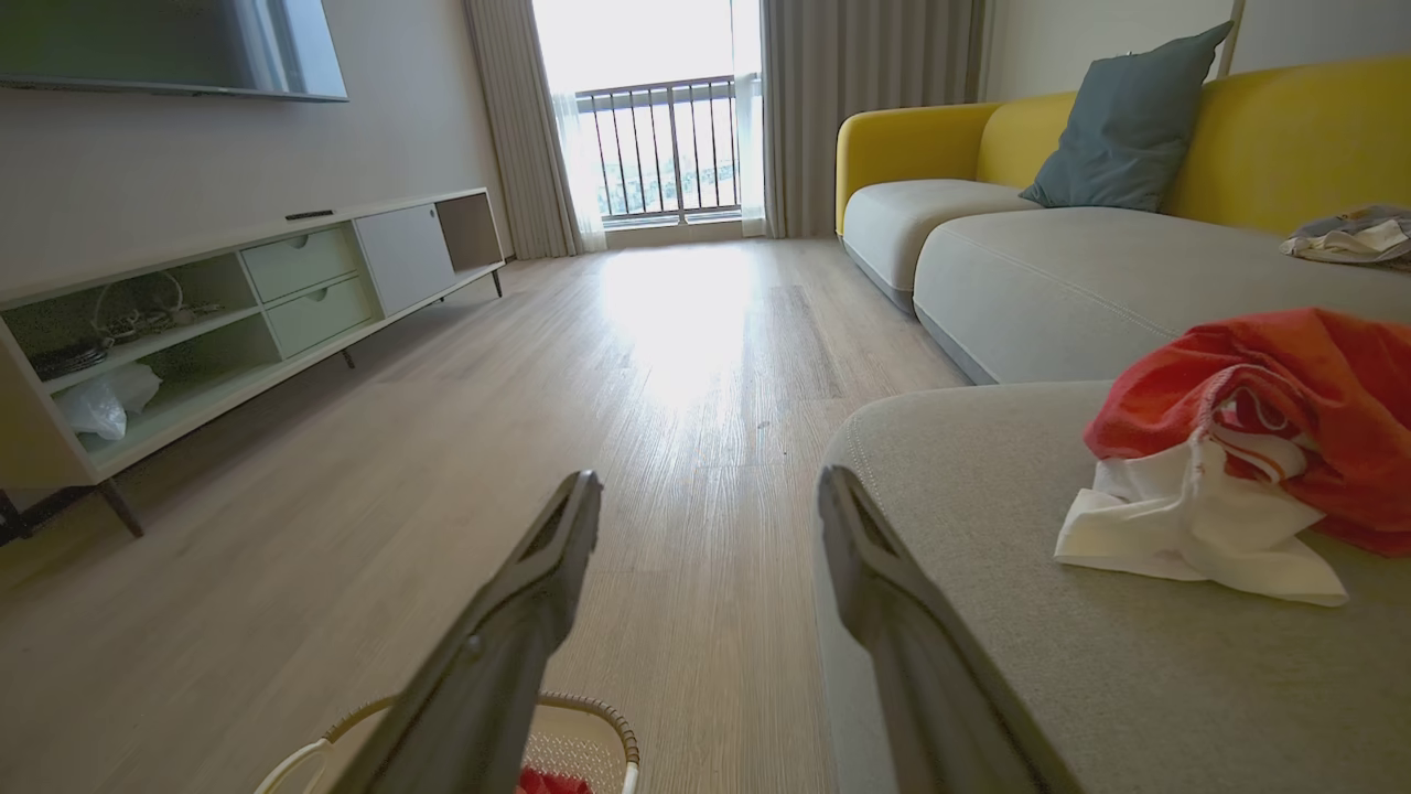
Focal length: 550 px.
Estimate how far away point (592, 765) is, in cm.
47.1
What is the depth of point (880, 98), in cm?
302.5
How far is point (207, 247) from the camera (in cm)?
114.5
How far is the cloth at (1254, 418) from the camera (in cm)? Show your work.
True size ≈ 13.9 cm
Edges: (1227, 585), (1271, 313)
Size in the image = √((1271 − 1227)² + (585 − 313)²) = 276 px
Distance = focal length × true size ÷ size in the image = 550 × 13.9 ÷ 276 = 27.7 cm
